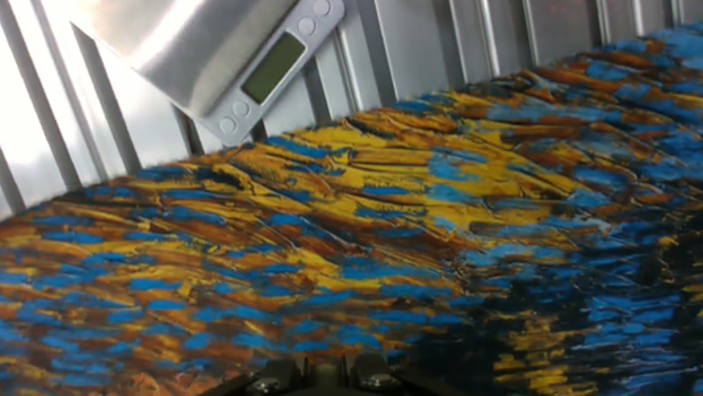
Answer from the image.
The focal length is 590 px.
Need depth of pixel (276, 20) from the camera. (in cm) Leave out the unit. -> 31.7
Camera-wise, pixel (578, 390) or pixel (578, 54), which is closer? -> pixel (578, 54)
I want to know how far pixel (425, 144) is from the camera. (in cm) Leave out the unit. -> 34.9
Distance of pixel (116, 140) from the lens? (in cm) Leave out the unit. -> 35.0
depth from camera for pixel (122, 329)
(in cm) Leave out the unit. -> 38.6
